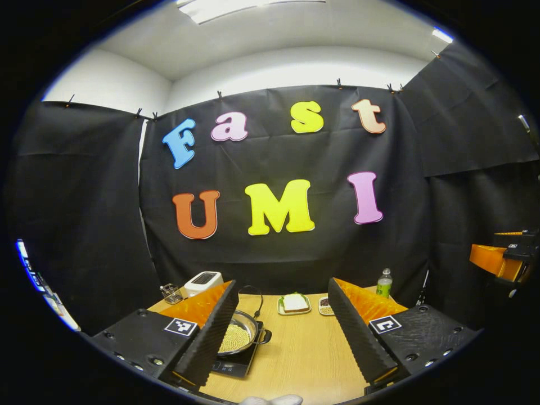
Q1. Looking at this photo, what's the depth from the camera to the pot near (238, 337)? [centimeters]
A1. 43.1

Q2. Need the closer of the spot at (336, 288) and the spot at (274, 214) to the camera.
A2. spot at (336, 288)

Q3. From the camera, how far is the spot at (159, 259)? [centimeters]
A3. 98.6

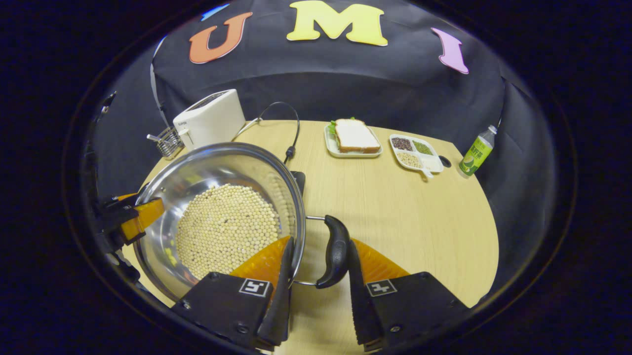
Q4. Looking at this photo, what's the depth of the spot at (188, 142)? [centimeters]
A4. 29.7

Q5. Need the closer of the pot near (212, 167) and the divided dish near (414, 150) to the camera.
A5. pot

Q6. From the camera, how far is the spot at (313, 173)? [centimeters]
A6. 35.5

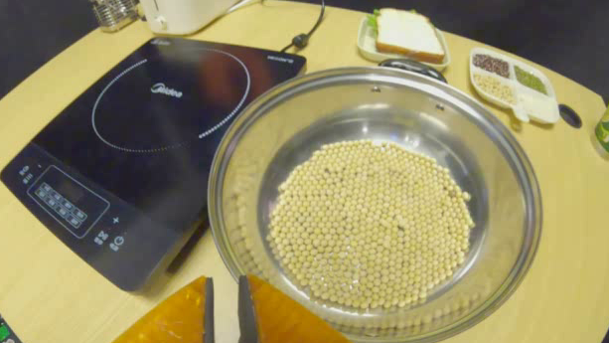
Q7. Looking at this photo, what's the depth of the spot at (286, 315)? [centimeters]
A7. 10.7

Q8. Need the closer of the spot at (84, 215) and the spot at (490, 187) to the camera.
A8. spot at (84, 215)

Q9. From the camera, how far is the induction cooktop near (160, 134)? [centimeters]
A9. 29.4

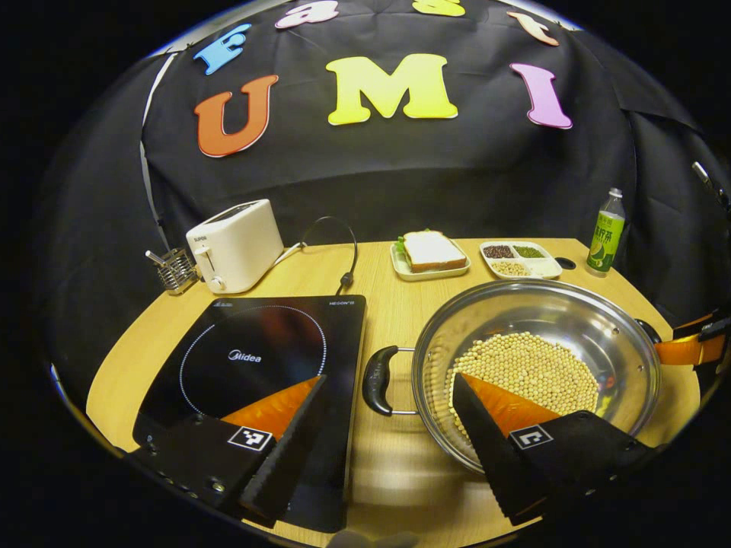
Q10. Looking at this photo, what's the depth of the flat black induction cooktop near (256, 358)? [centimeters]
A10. 24.5

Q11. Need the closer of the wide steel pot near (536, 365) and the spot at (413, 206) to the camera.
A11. wide steel pot near (536, 365)

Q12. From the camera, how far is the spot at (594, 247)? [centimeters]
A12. 31.3

